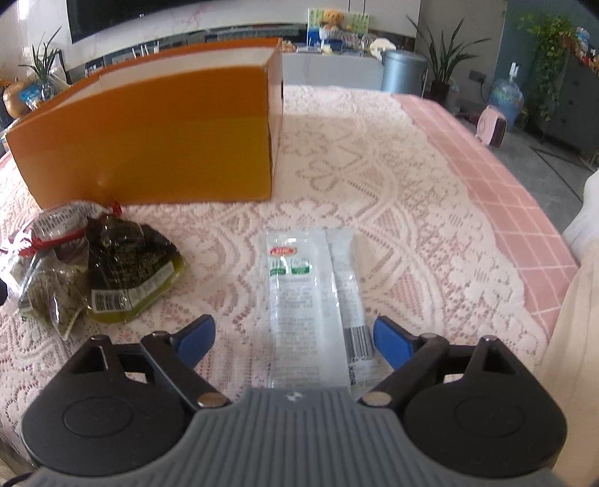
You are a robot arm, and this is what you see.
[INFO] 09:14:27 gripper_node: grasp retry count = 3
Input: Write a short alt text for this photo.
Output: Gripper over packets on a lace-covered table
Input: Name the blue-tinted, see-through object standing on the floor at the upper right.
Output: A large water bottle
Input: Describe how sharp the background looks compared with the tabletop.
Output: The background is somewhat softer than the tabletop, but its objects are still recognisable.
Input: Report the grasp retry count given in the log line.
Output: The grasp retry count is 3.
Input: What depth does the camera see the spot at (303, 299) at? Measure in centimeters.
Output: 16.3 cm
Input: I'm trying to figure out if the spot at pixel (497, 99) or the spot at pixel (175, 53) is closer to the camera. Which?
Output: the spot at pixel (175, 53)
